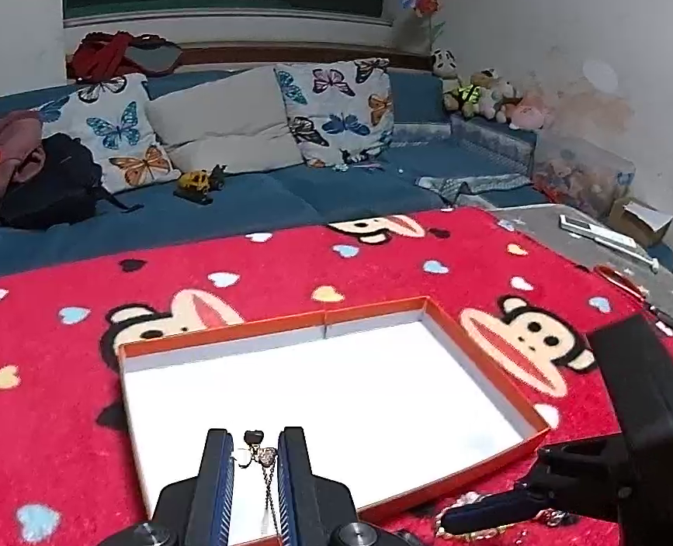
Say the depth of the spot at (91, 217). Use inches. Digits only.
52.5
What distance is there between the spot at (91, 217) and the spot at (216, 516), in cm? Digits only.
146.7
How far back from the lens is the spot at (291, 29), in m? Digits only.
2.555
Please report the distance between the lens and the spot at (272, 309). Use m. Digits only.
0.475
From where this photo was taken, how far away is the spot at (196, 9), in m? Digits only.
2.248
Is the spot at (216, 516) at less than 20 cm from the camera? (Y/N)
Y
